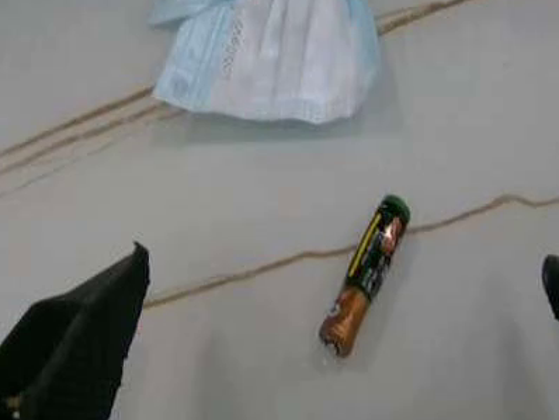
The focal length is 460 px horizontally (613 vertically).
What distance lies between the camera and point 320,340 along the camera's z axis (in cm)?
13.3

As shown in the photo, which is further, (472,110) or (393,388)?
(472,110)

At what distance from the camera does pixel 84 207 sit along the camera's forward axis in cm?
17.9

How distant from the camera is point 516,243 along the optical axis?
13.8 centimetres

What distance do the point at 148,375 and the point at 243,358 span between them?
30 millimetres

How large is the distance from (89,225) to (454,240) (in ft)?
0.431

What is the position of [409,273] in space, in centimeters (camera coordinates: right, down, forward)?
(4.1, 1.5, 13.9)

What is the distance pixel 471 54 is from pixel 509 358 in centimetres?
10.5

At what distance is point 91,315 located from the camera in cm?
8.9

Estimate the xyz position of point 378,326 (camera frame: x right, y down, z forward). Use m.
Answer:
(0.029, 0.026, 0.132)

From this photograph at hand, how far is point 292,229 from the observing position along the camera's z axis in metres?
0.156

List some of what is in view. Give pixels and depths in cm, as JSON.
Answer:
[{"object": "battery", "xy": [363, 273], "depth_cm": 13.0}]

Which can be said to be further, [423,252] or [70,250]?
[70,250]

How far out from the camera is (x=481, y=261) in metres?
0.137

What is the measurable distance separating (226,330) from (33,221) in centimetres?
9.3

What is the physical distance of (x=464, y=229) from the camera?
0.144m

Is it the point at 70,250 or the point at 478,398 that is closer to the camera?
the point at 478,398

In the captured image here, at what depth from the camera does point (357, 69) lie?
0.183m
